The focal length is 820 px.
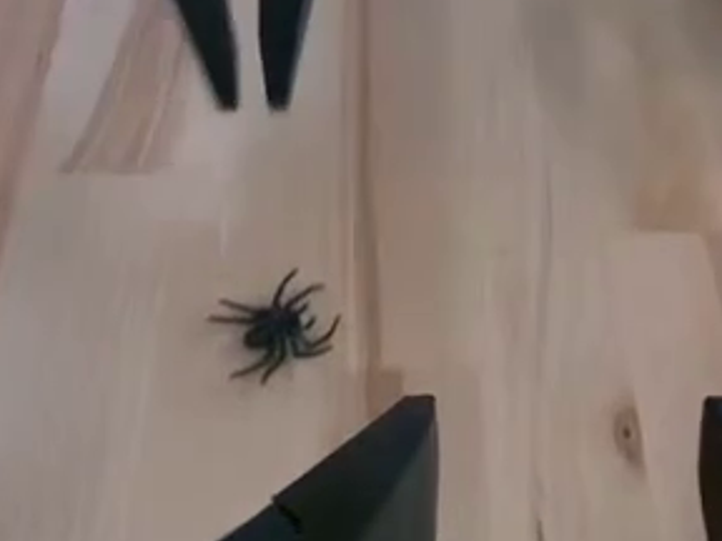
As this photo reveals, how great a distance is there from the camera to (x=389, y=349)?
0.229m

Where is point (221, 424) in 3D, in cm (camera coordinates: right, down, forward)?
(-3.5, 4.0, 21.9)

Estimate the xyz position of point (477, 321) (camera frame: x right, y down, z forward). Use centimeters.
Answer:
(3.4, 1.5, 23.3)

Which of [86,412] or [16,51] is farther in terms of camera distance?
[16,51]

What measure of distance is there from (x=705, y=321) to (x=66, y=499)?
180mm

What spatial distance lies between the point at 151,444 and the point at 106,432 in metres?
0.012

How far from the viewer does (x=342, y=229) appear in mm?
249

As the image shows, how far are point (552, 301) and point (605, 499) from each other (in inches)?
2.37

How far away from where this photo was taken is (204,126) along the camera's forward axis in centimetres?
26.9

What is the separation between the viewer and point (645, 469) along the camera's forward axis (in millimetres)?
210

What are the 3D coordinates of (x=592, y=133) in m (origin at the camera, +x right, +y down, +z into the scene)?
(0.079, -0.046, 0.269)

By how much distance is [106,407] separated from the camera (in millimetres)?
221

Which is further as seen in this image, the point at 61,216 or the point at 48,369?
the point at 61,216

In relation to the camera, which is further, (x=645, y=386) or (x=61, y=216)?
(x=61, y=216)

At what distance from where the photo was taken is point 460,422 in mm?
218

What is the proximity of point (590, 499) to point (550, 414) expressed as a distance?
0.084 ft

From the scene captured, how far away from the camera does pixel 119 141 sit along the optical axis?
0.869 ft

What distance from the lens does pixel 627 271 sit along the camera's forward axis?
242 millimetres

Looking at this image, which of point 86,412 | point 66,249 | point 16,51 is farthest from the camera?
point 16,51

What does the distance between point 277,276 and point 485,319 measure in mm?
61

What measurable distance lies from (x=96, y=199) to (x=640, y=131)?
0.173 meters

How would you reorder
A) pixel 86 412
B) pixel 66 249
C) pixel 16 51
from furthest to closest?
1. pixel 16 51
2. pixel 66 249
3. pixel 86 412

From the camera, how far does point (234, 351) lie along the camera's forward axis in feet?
0.752
